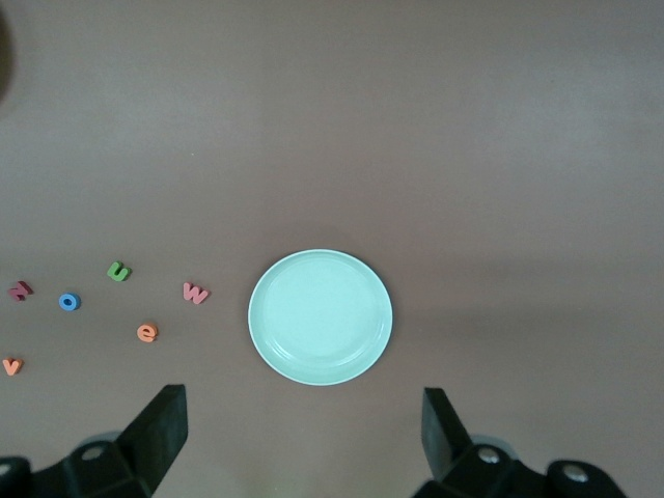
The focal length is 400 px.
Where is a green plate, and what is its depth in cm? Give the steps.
Position in the image: (322, 315)
Opposite edges: (248, 317), (392, 317)
Span in the image = 392 - 248 = 144 px
Real span ≈ 20.0 cm
Distance = focal length × real span / span in the image = 400 × 20.0 / 144 = 55.6 cm
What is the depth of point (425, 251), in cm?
56.1
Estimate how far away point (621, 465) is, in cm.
62.1
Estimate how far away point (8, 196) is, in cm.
54.8
